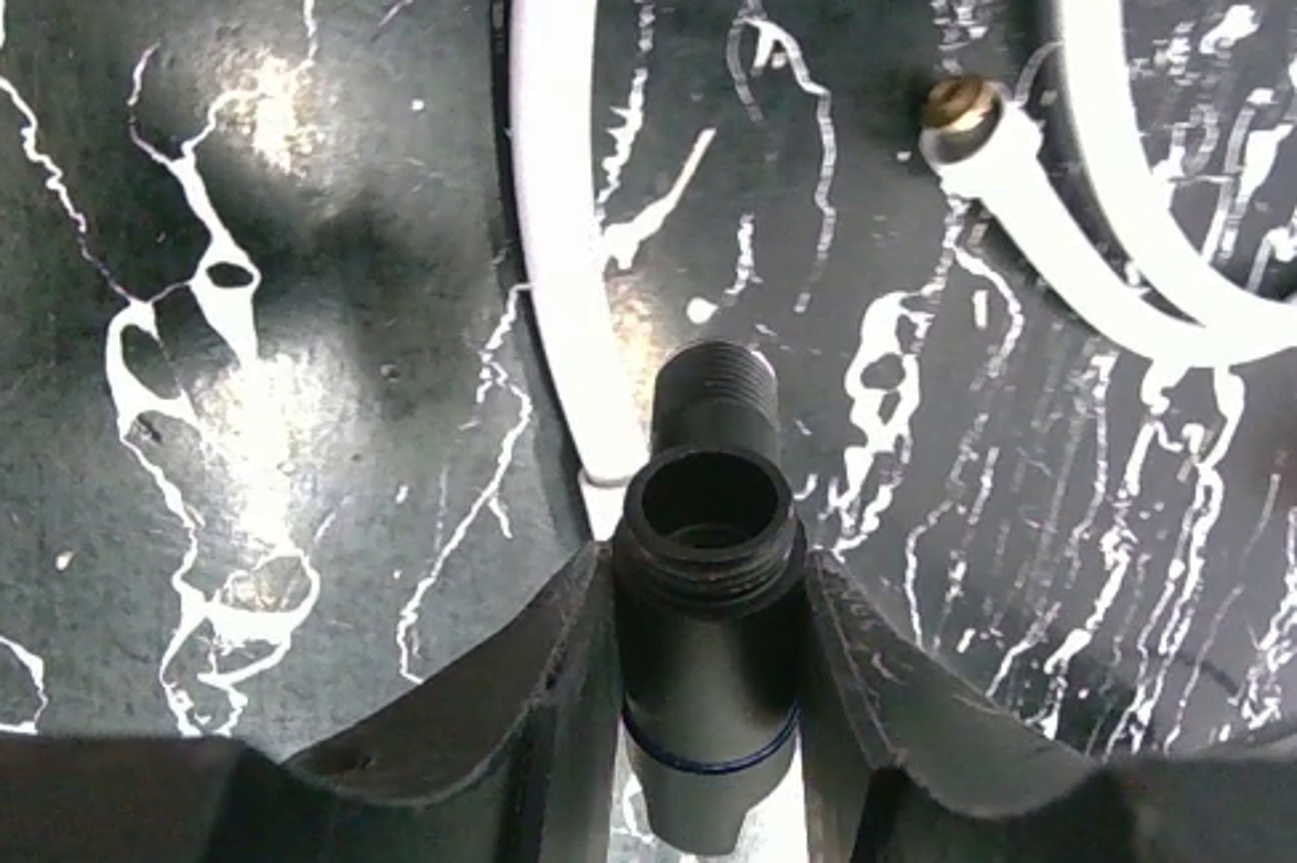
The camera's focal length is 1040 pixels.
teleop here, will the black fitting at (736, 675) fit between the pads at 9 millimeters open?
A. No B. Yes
A
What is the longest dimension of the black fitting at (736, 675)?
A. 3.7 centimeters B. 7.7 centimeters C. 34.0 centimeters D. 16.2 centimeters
B
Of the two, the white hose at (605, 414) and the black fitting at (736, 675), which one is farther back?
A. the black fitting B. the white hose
B
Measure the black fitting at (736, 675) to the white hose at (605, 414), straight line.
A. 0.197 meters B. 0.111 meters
B
